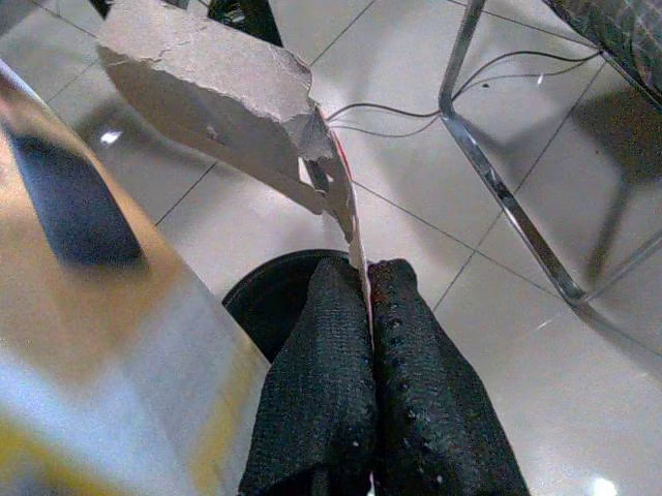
Give the 3D distance separating point (440, 344) and point (232, 292). (in millimetres) Reply in plain English.
About 451 millimeters apart.

depth of point (231, 109)
(in millimetres) Reply in plain English.
Looks like 106 millimeters.

i need the depth for the torn grey cardboard scrap located at (222, 97)
(in millimetres) Reply in plain English.
Close to 104 millimeters.

If I'm looking through this camera, how far away is point (277, 132) (millimetres)? Reply in plain English.
Close to 103 millimeters.

How far does point (536, 403) lie from the point of view of this shot (millimetres)? Reply in plain English.
I'd say 636 millimeters.

Compute the depth of point (166, 131) in camera coordinates. (in millimetres) Reply in plain English.
Around 126 millimeters.

